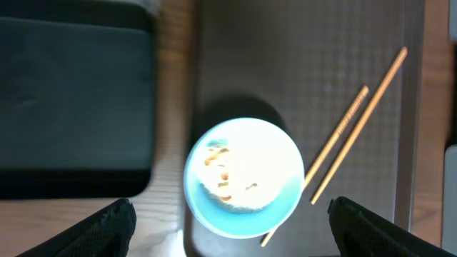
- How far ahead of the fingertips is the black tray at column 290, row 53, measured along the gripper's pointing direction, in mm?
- The black tray at column 290, row 53: 227 millimetres.
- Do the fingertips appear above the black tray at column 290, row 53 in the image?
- No.
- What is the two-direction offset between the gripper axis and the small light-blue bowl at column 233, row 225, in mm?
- You'd move 4 millimetres right and 129 millimetres down.
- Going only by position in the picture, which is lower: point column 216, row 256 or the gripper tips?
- In the picture, point column 216, row 256 appears lower than the gripper tips.
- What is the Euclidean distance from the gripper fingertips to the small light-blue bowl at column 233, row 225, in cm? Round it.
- Approximately 17 centimetres.
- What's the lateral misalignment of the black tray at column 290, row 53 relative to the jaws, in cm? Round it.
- 8 centimetres right or so.
